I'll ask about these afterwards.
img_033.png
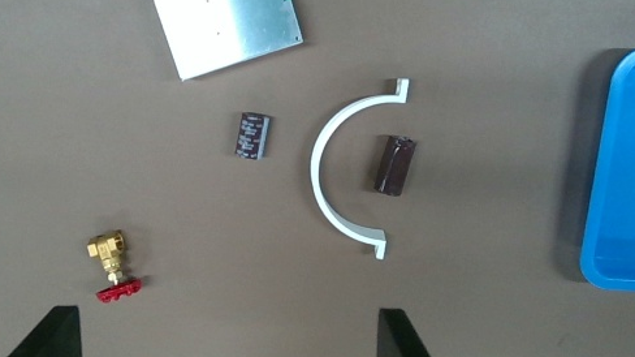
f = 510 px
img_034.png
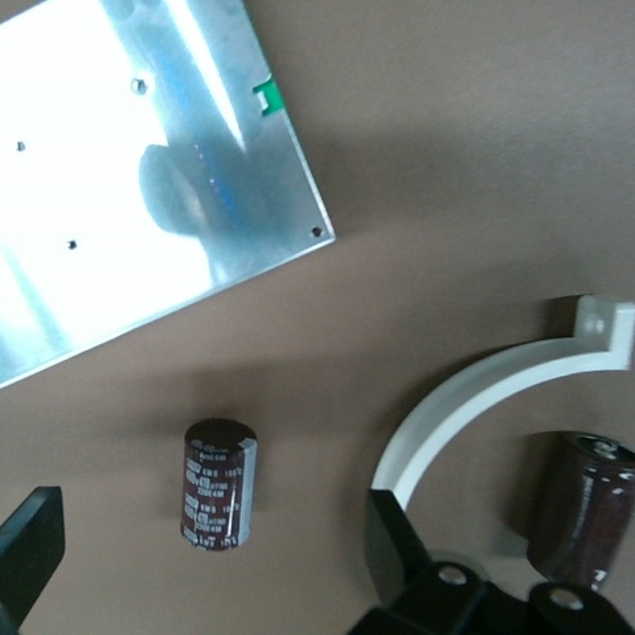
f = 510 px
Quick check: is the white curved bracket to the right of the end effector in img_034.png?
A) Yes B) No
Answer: A
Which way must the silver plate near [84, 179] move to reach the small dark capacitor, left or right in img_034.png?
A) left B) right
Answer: B
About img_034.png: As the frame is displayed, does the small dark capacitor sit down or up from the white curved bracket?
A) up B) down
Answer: B
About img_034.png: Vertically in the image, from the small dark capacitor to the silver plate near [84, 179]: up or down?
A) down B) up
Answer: B
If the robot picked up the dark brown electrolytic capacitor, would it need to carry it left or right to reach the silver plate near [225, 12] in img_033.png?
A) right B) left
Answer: B
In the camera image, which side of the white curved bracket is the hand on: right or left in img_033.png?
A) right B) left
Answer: B
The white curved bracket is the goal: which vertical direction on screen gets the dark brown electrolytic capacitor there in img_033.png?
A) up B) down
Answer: B
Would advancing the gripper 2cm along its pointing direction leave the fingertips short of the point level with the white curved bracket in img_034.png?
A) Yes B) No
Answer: A
